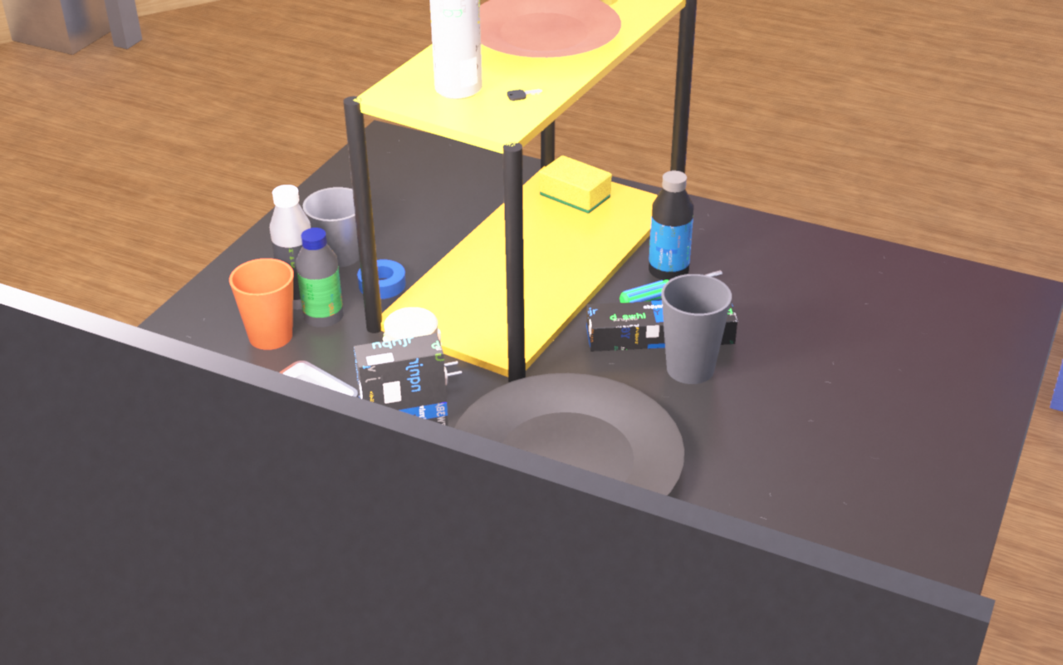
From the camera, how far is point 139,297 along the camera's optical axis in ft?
10.142

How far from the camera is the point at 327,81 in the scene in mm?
3902

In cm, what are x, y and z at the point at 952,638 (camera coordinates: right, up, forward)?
(25.9, -18.9, 85.1)

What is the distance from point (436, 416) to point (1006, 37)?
10.462ft

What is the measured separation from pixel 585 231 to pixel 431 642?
877 mm

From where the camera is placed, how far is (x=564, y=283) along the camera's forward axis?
5.838ft

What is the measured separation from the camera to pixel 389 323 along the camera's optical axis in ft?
4.960

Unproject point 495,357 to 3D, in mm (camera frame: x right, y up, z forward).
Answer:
(-43, -30, 1659)

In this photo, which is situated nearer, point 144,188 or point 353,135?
point 353,135

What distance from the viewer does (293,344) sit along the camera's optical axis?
170.1 cm

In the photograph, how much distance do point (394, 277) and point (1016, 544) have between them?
1334 millimetres

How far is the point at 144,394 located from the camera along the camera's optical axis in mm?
1081

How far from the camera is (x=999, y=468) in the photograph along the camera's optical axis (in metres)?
1.516

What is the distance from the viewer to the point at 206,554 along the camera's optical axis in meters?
1.174

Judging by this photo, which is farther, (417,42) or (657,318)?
(417,42)

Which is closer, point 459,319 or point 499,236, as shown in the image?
point 459,319

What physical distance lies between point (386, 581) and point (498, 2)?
86.6 cm
